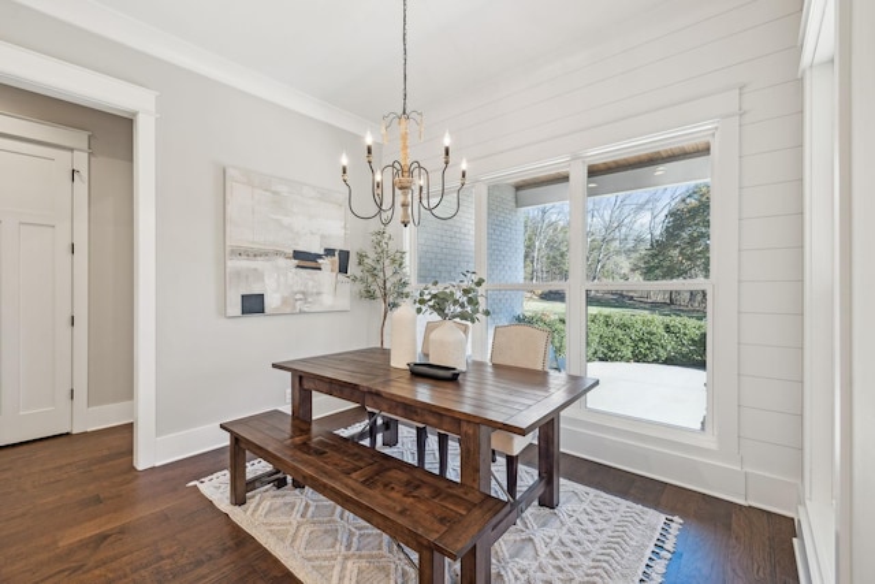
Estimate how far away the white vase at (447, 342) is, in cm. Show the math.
Opposite edges: (447, 320), (447, 366)
Actual size ≈ 27.0 cm
Size in the image = 366 − 320 = 46 px
Focal length ≈ 380 px
Depth = focal length × actual size / size in the image = 380 × 27.0 / 46 = 223.0 cm
